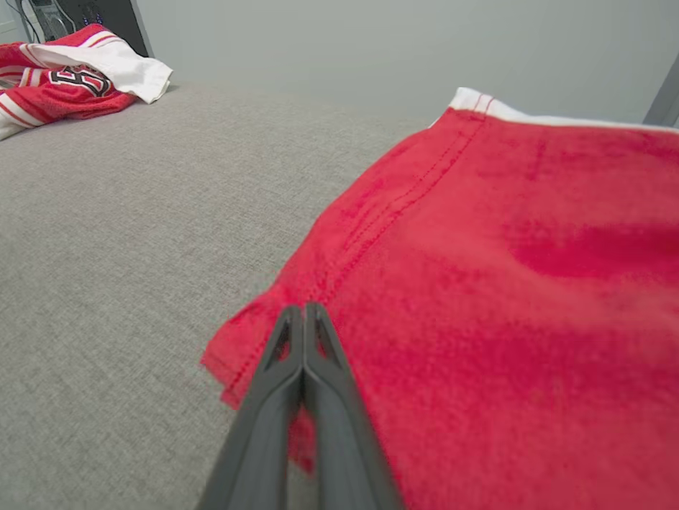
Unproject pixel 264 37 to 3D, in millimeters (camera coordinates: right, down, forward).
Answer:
(-142, -406, 678)

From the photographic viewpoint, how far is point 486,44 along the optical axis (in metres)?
0.516

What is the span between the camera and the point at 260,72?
2.389ft

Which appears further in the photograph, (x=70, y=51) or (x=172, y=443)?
(x=70, y=51)

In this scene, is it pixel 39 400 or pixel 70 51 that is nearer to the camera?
pixel 39 400

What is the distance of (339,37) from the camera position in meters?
0.610

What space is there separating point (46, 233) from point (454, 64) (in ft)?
1.830

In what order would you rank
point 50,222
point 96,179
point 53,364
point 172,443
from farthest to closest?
point 96,179, point 50,222, point 53,364, point 172,443

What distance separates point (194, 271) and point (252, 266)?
27 millimetres

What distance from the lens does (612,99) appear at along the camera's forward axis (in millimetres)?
483

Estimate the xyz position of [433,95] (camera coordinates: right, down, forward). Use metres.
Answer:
(0.143, -0.247, 0.590)

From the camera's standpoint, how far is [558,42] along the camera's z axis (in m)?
0.479

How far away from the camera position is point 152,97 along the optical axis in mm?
368

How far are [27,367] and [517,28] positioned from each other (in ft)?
1.986

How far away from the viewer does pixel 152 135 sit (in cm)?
28.6

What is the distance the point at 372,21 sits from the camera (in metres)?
0.573

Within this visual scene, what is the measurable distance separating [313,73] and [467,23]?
0.271 metres

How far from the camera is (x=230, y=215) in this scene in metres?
0.191

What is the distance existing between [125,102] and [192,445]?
37.1 cm

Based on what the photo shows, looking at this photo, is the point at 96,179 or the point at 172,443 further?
the point at 96,179

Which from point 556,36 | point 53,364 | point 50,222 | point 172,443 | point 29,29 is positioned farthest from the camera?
point 29,29

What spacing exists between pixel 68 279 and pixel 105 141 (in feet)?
0.577

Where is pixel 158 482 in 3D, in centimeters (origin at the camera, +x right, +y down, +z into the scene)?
(-5.5, 6.9, 9.6)
